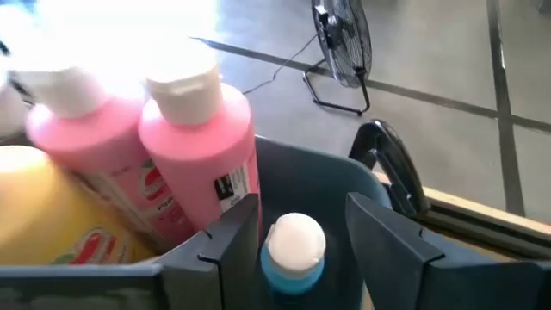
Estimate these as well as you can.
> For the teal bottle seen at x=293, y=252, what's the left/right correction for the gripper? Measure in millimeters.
5 millimetres to the left
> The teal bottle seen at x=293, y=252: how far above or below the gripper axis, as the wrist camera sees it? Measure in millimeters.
26 millimetres down
